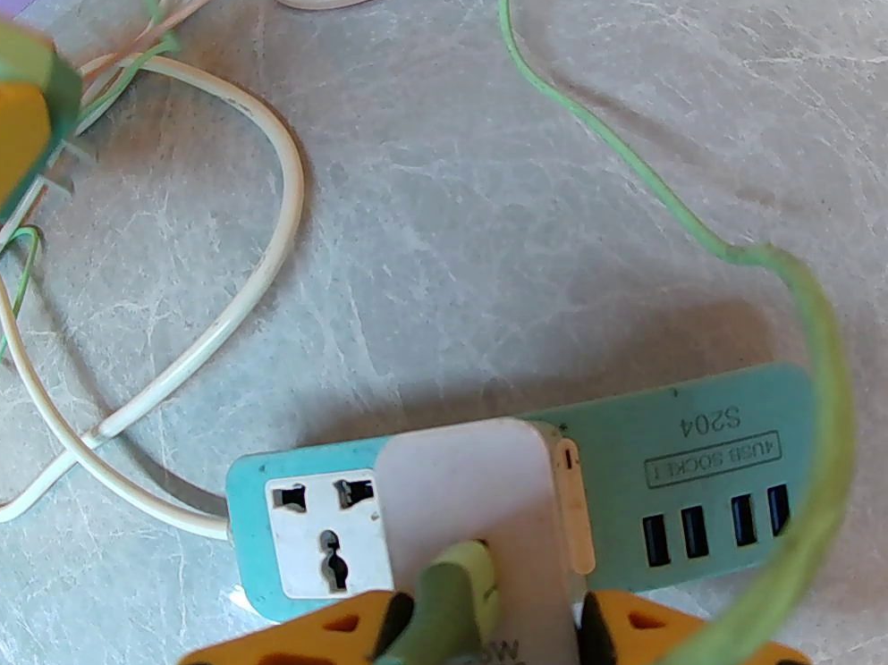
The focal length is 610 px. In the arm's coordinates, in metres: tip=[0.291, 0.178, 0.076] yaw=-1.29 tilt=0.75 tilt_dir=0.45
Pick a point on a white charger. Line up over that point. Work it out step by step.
White charger: pixel (474, 489)
Going straight down, the gripper lands at: (493, 599)
Offset right in the picture ≈ -0.002 m
Offset up in the picture ≈ 0.019 m
Picture right, in the arm's axes = (cos(yaw), sin(yaw)) = (cos(-1.29), sin(-1.29)) = (0.277, -0.961)
Picture up, in the arm's axes = (-sin(yaw), cos(yaw)) = (0.961, 0.277)
Move = offset right · picture right + offset up · picture up = -0.002 · (0.277, -0.961) + 0.019 · (0.961, 0.277) = (0.018, 0.007) m
New position = tip + move = (0.291, 0.178) + (0.018, 0.007) = (0.309, 0.185) m
Distance to move = √(0.018² + 0.007²) = 0.019 m
Lined up to begin with (within 0.02 m)? 0.019 < 0.02, so yes
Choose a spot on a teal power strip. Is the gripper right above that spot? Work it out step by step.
Teal power strip: pixel (706, 452)
Going straight down, the gripper lands at: (493, 599)
Offset right in the picture ≈ 0.044 m
Offset up in the picture ≈ 0.023 m
Picture right, in the arm's axes = (cos(yaw), sin(yaw)) = (cos(-1.29), sin(-1.29)) = (0.277, -0.961)
Picture up, in the arm's axes = (-sin(yaw), cos(yaw)) = (0.961, 0.277)
Move = offset right · picture right + offset up · picture up = 0.044 · (0.277, -0.961) + 0.023 · (0.961, 0.277) = (0.034, -0.036) m
New position = tip + move = (0.291, 0.178) + (0.034, -0.036) = (0.325, 0.142) m
Distance to move = √(0.034² + (-0.036)²) = 0.050 m
Lined up (within 0.02 m)? 0.050 ≥ 0.02, so no
